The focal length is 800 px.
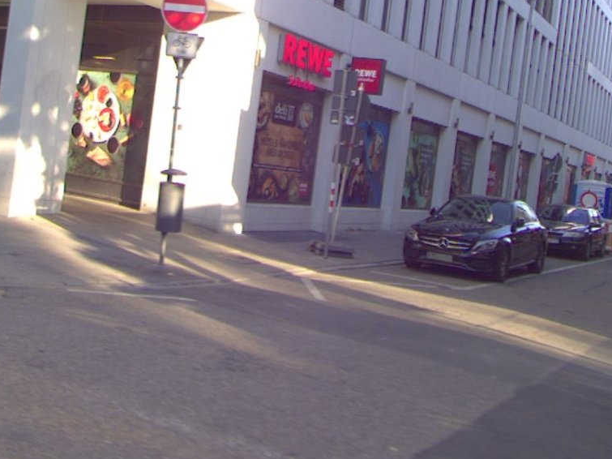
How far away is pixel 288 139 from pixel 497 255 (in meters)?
5.05

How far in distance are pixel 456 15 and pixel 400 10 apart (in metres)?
4.37

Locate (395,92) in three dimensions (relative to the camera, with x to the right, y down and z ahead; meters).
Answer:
(2.26, -3.35, 20.33)

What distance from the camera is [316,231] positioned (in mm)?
17767

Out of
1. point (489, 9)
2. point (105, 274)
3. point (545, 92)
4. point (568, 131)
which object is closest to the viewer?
point (105, 274)

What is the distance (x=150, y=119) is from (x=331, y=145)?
4292 millimetres

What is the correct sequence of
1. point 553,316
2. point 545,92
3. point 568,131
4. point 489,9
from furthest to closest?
point 568,131, point 545,92, point 489,9, point 553,316

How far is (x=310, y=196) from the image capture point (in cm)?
1773

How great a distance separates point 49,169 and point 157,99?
3139 mm

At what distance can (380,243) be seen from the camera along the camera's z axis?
59.3 feet

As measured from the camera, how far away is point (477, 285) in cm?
1360

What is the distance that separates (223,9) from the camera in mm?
13797

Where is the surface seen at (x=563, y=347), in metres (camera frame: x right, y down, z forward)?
(2.71, 1.18, 8.73)

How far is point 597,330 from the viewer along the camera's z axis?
10377mm

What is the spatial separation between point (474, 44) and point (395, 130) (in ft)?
19.5

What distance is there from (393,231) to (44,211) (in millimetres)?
10801

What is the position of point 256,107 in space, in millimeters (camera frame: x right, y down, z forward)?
(-925, -2179, 14680)

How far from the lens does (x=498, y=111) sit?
27950 millimetres

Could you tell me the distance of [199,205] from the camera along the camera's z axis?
14490mm

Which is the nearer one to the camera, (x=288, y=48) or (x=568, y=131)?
(x=288, y=48)

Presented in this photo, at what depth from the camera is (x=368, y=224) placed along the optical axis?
20378 millimetres

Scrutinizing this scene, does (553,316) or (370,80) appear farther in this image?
(370,80)
